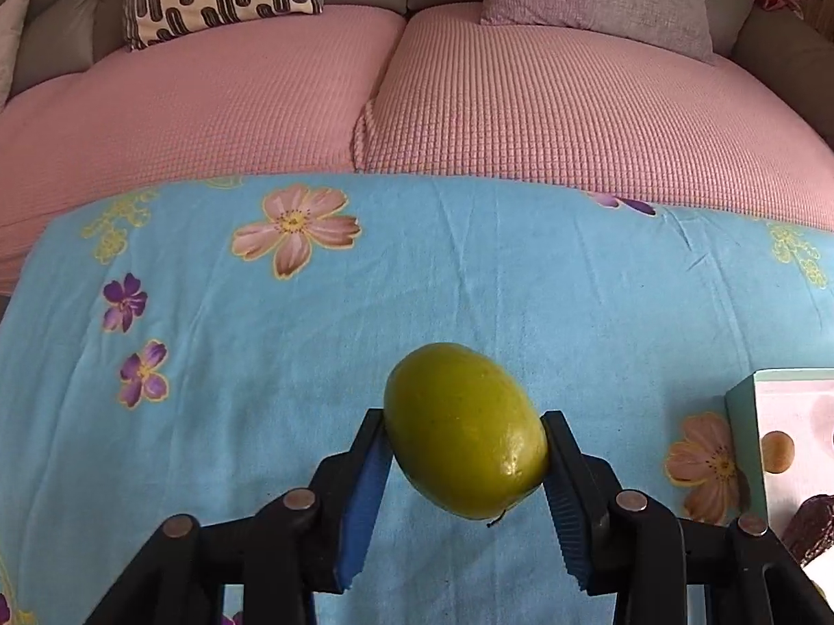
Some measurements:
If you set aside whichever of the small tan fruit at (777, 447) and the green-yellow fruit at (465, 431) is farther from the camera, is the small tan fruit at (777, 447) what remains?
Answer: no
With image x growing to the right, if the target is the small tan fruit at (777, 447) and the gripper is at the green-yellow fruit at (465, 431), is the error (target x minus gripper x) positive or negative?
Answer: positive
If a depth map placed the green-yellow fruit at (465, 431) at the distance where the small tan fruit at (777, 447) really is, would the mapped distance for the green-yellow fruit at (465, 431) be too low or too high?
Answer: too high
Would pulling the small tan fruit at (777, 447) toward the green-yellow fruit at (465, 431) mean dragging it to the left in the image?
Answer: yes
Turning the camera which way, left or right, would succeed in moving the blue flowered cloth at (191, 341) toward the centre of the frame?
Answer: left
